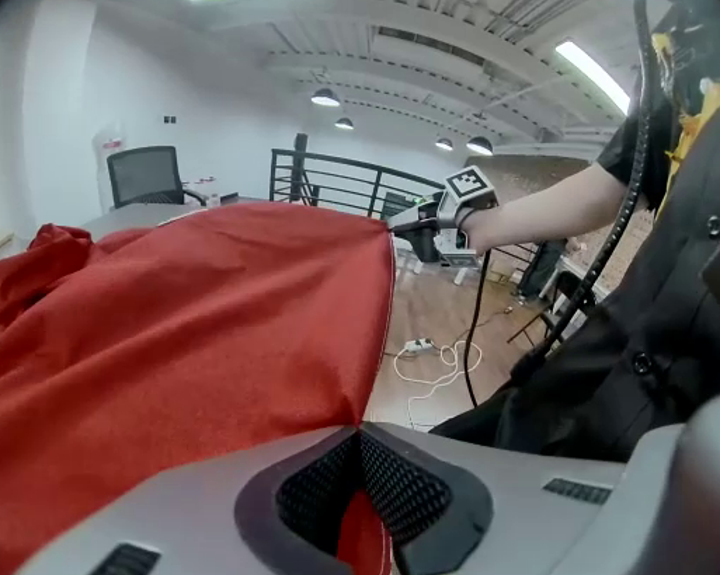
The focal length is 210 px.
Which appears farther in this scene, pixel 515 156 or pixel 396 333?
pixel 515 156

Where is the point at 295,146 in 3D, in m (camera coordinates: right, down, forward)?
(-1.066, -2.396, 3.221)

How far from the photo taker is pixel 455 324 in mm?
1708

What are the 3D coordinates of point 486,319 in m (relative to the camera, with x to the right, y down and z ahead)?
(1.262, 0.291, 1.917)

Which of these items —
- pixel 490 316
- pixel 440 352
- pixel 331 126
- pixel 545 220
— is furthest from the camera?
pixel 331 126

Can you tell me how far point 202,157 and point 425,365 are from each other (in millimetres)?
3997

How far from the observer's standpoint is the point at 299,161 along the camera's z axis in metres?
3.258

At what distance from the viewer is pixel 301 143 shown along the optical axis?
10.513ft

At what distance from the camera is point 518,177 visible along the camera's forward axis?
364.2 centimetres

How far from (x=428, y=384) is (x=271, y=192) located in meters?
2.901

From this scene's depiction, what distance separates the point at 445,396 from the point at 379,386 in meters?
0.415

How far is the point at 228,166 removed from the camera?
3.201 metres

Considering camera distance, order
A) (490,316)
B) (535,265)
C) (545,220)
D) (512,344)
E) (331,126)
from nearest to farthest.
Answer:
1. (545,220)
2. (512,344)
3. (490,316)
4. (535,265)
5. (331,126)

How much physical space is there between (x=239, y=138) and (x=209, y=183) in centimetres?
124.4

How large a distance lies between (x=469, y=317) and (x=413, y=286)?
62.7 cm

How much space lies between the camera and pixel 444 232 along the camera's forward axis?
32.7cm

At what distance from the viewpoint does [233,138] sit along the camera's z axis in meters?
3.069

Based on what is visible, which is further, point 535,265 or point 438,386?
point 535,265

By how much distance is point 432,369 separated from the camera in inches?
50.03

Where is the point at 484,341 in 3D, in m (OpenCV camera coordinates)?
(1.076, 0.443, 1.625)

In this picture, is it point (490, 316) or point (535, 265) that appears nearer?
point (490, 316)

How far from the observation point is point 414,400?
106.4 centimetres

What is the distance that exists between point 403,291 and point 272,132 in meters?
4.717
